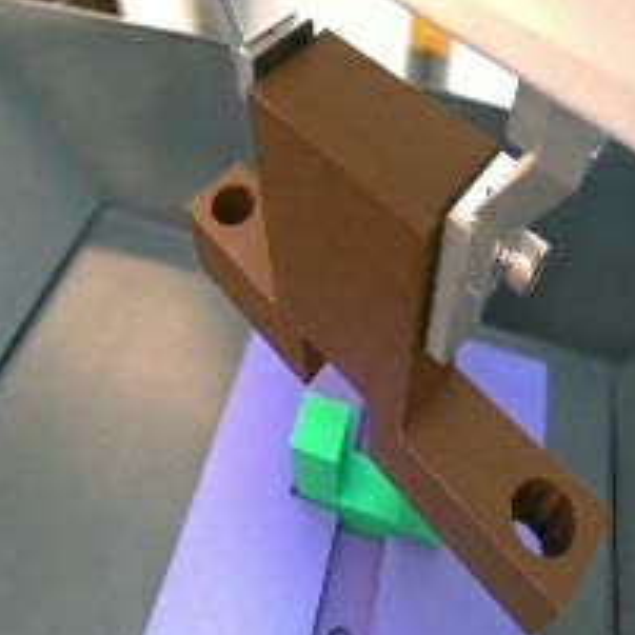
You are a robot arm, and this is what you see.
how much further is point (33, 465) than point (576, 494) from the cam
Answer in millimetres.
258mm
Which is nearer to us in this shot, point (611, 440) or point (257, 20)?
Point (257, 20)
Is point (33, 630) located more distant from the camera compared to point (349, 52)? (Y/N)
Y
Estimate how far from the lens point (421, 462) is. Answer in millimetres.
158mm
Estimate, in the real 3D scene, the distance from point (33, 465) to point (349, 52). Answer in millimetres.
391mm
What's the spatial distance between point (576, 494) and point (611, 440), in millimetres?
306mm
